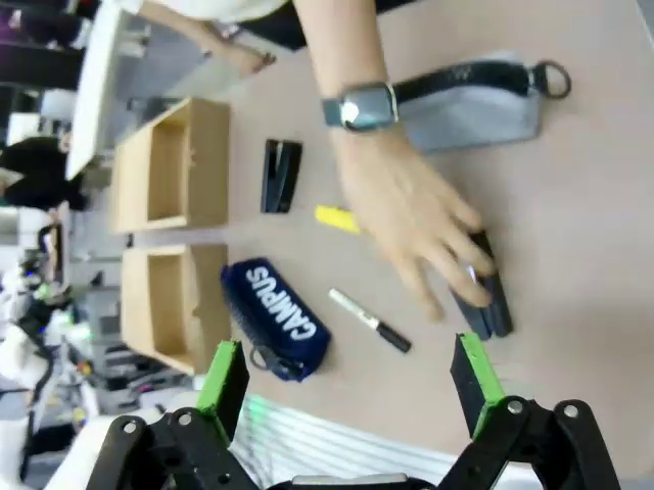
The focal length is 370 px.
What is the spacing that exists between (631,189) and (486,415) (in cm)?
32.8

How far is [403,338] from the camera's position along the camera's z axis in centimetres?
44.9

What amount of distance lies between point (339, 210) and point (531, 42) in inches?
13.17

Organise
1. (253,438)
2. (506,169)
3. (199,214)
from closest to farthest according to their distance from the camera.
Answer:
(506,169) < (199,214) < (253,438)

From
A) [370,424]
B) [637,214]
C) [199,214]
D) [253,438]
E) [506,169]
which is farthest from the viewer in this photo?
[253,438]

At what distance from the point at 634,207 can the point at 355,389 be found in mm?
416

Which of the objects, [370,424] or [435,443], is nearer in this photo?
[435,443]

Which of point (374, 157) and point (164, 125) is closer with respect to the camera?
point (374, 157)

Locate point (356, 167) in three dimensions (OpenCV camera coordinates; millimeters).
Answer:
(26, -73, 309)

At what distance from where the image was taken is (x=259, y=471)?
0.868 metres

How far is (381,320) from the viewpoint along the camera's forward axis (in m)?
0.471

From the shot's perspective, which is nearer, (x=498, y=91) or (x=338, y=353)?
(x=498, y=91)

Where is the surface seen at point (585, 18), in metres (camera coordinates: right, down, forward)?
(0.290, -0.263, 0.281)

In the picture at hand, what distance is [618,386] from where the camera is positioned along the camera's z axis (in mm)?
276

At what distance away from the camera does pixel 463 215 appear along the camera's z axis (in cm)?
30.4

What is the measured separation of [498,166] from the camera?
0.369 metres

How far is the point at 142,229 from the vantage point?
0.758 metres

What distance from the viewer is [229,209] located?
68.3 centimetres

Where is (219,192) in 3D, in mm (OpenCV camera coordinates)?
(-197, -115, 669)

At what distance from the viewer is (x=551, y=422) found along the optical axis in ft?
0.279

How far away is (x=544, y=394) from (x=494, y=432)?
1.080 ft

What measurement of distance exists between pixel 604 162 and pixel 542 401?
0.257 m
